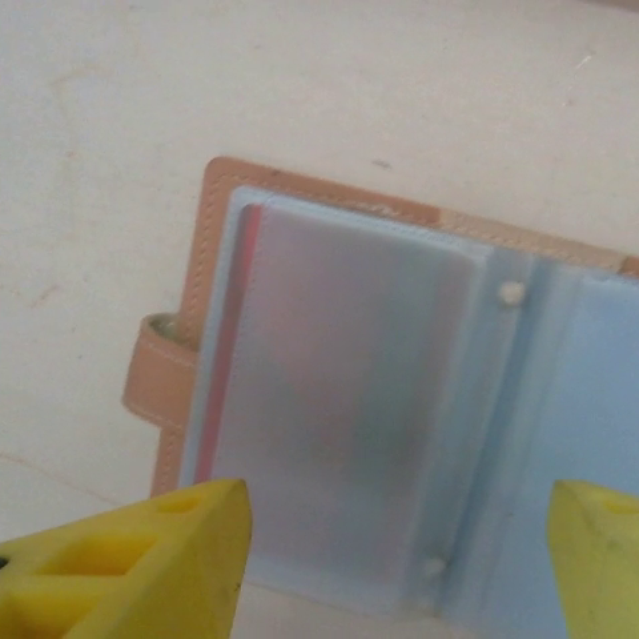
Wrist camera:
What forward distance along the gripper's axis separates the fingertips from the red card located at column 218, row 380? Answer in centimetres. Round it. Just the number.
4

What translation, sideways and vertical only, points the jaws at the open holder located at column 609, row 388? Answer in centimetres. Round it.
right 5 / up 1

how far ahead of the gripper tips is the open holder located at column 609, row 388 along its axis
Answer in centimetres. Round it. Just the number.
3

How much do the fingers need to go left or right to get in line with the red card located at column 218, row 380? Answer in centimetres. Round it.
left 4

